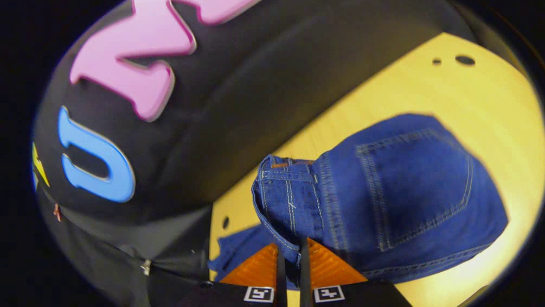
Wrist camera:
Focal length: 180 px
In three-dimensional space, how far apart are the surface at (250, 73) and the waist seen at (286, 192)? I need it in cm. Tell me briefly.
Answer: My estimate is 27.7 cm.
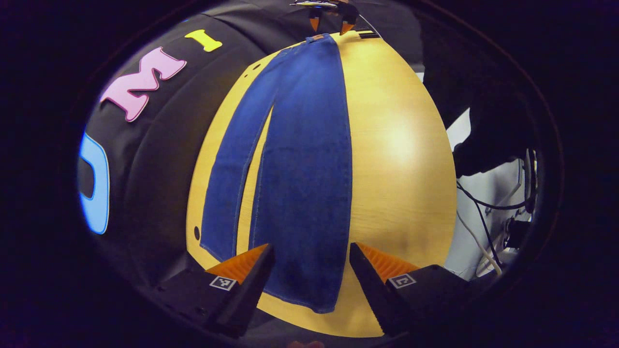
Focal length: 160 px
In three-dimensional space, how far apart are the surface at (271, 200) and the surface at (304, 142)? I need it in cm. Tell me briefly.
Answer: My estimate is 12.3 cm.
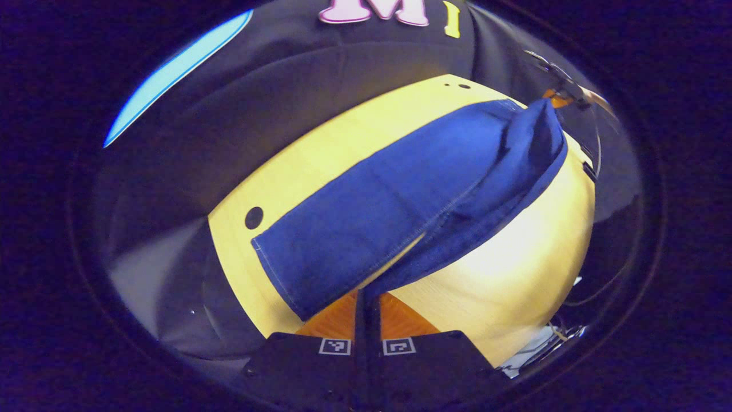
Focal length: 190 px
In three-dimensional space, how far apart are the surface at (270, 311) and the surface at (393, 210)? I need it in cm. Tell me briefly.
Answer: My estimate is 28.2 cm.
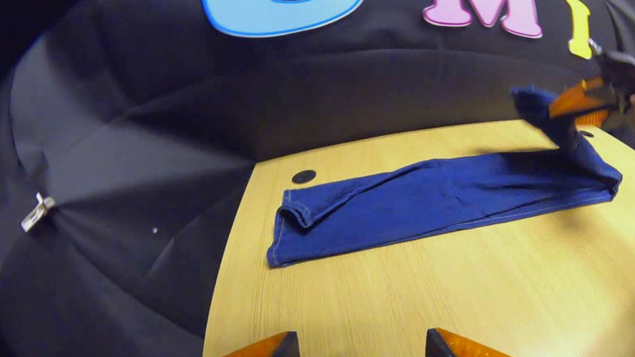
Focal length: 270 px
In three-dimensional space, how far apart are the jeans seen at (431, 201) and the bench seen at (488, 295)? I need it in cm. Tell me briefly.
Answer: My estimate is 19.6 cm.
